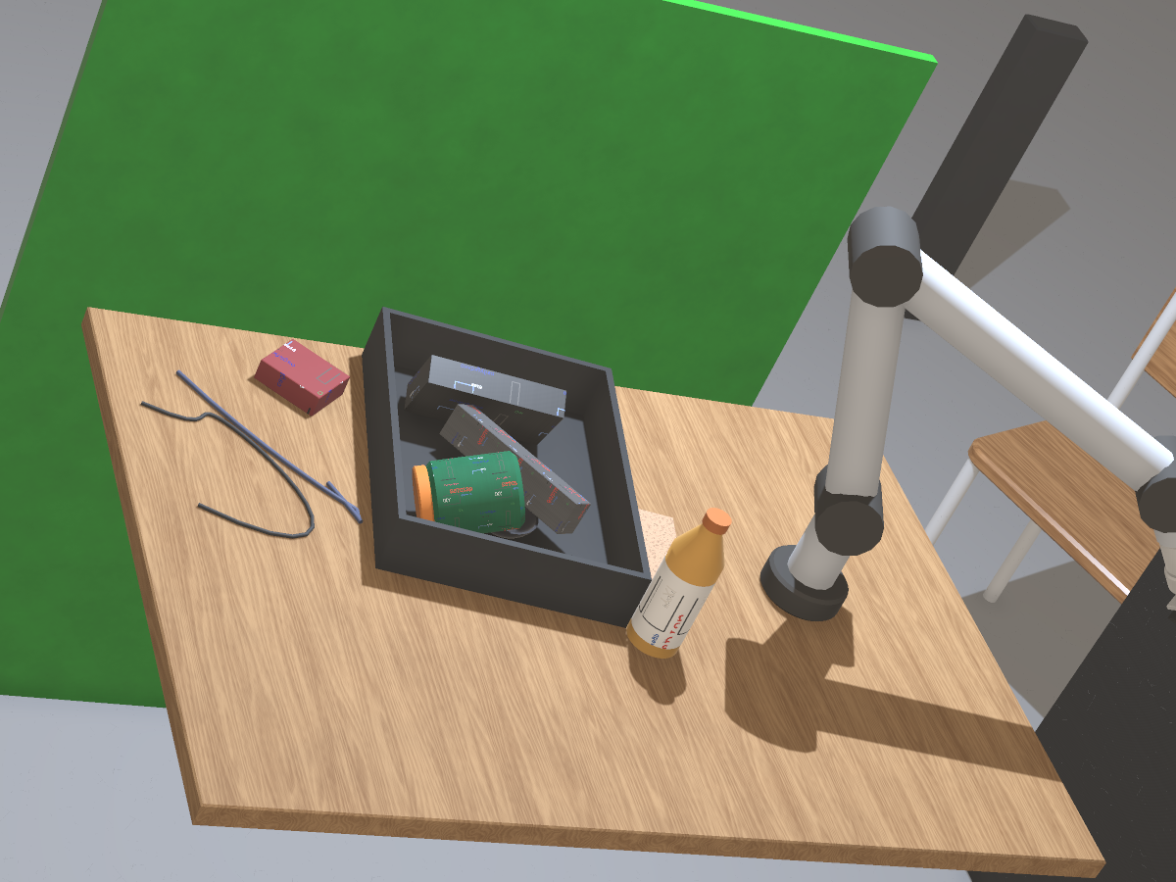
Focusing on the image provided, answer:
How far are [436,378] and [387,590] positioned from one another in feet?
1.03

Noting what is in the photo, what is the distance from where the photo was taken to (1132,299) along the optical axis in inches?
248.06

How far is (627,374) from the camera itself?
371.2 cm

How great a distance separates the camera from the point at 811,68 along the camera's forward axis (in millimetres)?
3444

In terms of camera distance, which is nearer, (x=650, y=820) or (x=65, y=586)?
(x=650, y=820)

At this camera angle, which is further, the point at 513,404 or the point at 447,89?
the point at 447,89

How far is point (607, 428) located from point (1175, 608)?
0.71 m

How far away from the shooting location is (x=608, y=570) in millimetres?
2903

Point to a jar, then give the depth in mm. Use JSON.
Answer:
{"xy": [471, 492], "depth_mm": 2885}

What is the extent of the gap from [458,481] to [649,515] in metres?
0.31

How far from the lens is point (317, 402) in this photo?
3026 mm

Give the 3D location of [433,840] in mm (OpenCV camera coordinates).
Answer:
(-230, 595, 3898)

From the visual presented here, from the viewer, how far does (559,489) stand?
2984 millimetres

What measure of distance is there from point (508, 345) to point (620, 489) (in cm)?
25.0

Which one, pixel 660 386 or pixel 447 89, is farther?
pixel 660 386

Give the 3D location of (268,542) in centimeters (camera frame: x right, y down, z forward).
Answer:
(-34.6, 11.0, 282.7)

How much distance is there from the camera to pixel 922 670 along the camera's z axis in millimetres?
3123

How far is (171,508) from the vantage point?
280.9cm
